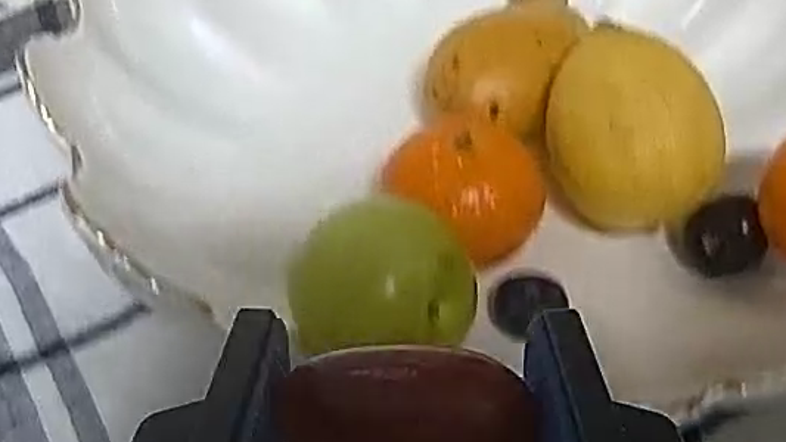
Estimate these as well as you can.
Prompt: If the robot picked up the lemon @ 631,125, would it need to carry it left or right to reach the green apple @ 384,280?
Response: left

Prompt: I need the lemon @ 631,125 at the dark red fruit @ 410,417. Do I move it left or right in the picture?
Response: left

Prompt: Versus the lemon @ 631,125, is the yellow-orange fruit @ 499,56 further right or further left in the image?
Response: left

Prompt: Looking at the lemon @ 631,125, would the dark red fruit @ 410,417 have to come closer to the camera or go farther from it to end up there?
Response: farther

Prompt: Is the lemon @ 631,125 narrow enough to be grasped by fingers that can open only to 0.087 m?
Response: yes

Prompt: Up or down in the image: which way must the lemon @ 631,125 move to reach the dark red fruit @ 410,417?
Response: down

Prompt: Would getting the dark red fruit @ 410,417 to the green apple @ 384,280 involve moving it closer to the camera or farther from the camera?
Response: farther

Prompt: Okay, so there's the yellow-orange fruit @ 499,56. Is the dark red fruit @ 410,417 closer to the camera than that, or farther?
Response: closer

